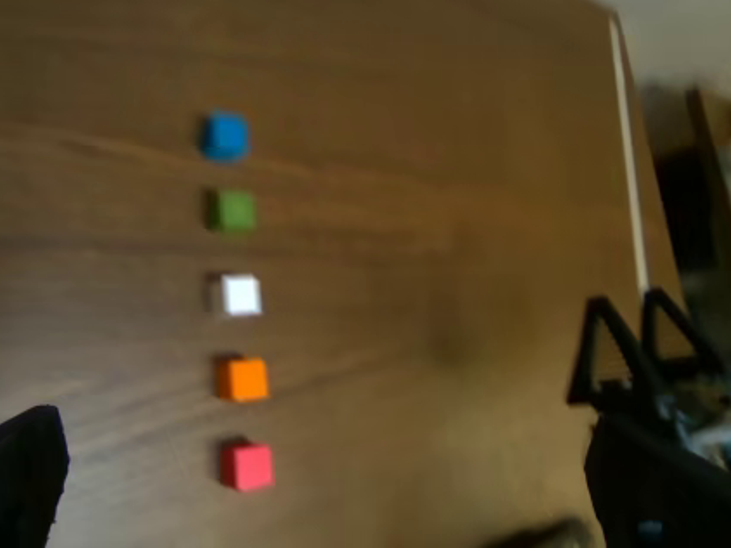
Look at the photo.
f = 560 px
Query: After a pan to centre the red cube near column 248, row 458 that goes twice as far as needed, on which side of centre does the red cube near column 248, row 458 end up, right or left?
Result: right
Query: Is the statement 'the white cube near column 239, row 288 is to the right of the gripper, as the camera sees it' false or true?
Result: false
Query: If the picture loses rows of pixels from its bottom, does the green cube near column 232, row 208 outlast the orange cube near column 245, row 377?
Result: yes
